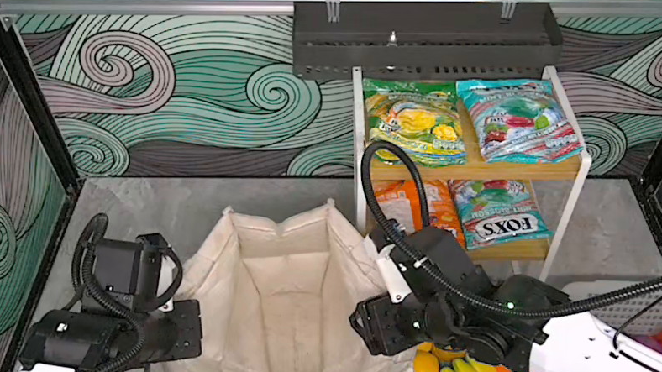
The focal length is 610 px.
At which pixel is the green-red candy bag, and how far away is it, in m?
(513, 120), 0.789 m
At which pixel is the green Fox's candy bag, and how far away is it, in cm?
(494, 212), 92.7 cm
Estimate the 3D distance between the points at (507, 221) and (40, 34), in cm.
82.5
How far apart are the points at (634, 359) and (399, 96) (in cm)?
45.8
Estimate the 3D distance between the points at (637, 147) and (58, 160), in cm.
114.9
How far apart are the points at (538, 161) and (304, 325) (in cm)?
45.8
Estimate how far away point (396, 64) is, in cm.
92.3
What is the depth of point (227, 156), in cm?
122.4
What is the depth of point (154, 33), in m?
1.03
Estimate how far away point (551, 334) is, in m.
0.52
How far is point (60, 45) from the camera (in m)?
1.05
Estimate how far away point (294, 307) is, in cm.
102.6
